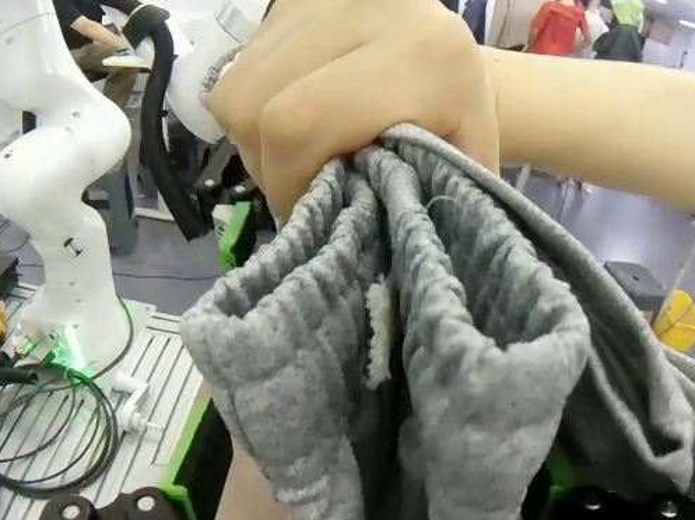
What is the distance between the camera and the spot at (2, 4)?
444 mm
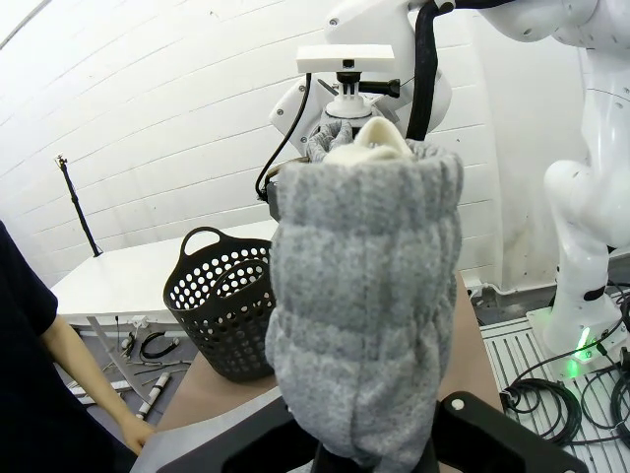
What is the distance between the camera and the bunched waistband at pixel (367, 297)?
63 mm
